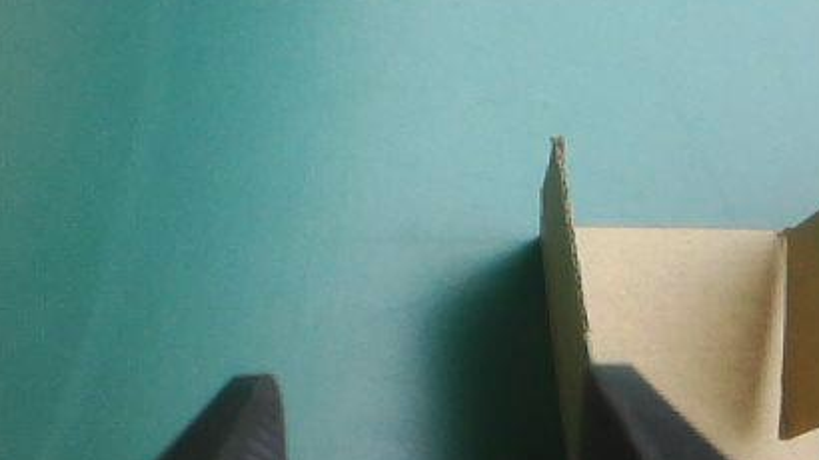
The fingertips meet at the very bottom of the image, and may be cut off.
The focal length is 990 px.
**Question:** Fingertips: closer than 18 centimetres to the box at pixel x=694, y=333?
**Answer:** No

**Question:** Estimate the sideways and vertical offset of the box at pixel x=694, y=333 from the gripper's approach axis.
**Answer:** Right by 10.3 centimetres / down by 11.6 centimetres

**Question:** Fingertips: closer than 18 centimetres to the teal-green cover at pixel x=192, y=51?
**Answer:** No

